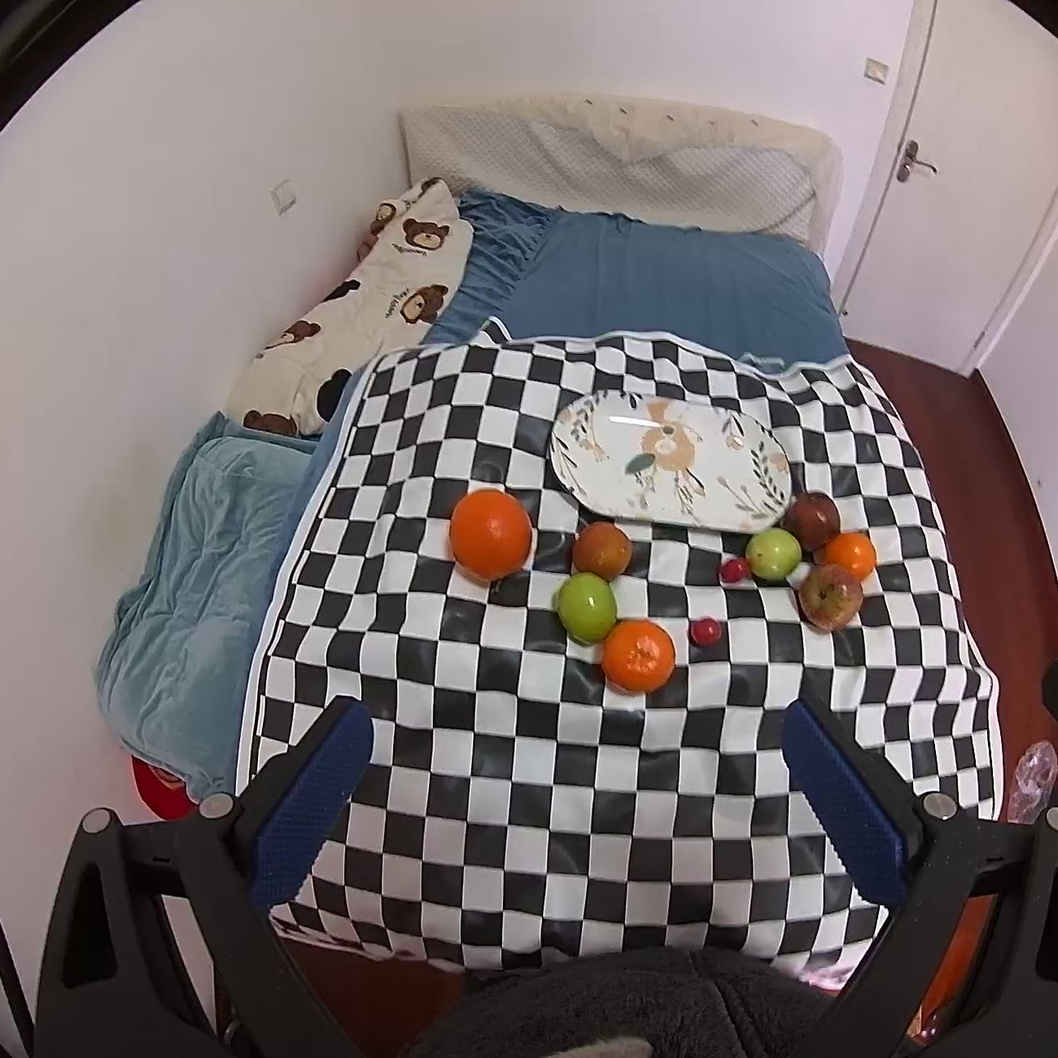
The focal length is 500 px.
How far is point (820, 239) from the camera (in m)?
1.397
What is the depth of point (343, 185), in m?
1.095
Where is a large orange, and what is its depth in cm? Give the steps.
Location: (491, 535)
Edge pixels: (484, 581), (496, 489)
Apparent size = sqrt((496 - 484)**2 + (581 - 489)**2) = 93 px
Physical size ~ 8.5 cm
Distance from the camera = focal length * physical size / apparent size = 500 * 8.5 / 93 = 45.7 cm
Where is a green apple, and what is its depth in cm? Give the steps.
Location: (586, 607)
Edge pixels: (573, 575), (602, 641)
Apparent size = sqrt((602 - 573)**2 + (641 - 575)**2) = 72 px
Physical size ~ 6.4 cm
Distance from the camera = focal length * physical size / apparent size = 500 * 6.4 / 72 = 44.4 cm
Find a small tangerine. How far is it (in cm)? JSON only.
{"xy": [849, 556], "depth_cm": 46.7}
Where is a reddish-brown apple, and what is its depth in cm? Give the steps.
Location: (602, 550)
Edge pixels: (575, 542), (631, 558)
Apparent size = sqrt((631 - 575)**2 + (558 - 542)**2) = 58 px
Physical size ~ 5.5 cm
Distance from the camera = focal length * physical size / apparent size = 500 * 5.5 / 58 = 47.4 cm
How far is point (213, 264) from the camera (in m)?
0.755
